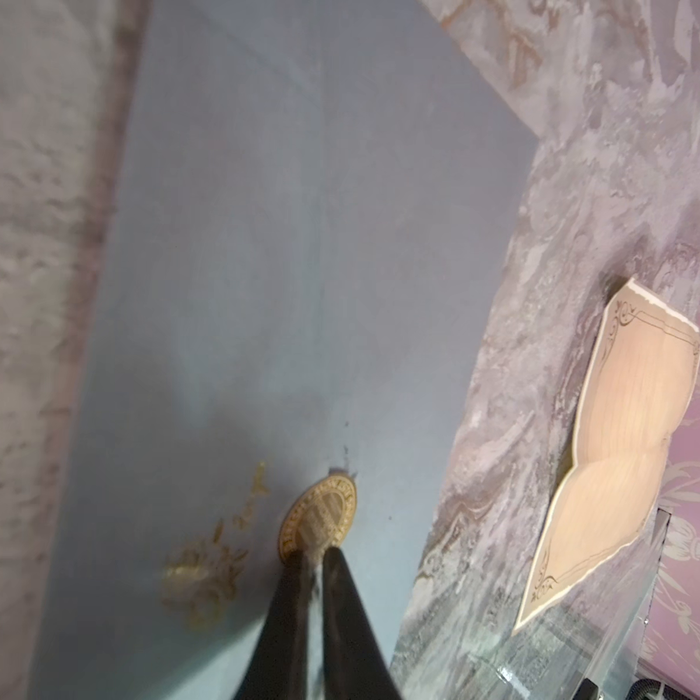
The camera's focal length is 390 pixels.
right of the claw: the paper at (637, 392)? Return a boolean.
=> True
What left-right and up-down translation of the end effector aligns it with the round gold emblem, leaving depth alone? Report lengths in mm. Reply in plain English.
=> The move is 1 millimeter to the right and 7 millimeters up.
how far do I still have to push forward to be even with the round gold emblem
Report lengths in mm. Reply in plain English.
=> 6 millimeters forward.
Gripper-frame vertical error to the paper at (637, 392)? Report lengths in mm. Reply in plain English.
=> For the arm to point straight at the paper at (637, 392), its up/down shift in gripper coordinates is 47 millimeters down.
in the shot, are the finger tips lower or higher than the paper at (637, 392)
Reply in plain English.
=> In the shot, the finger tips appear lower than the paper at (637, 392).
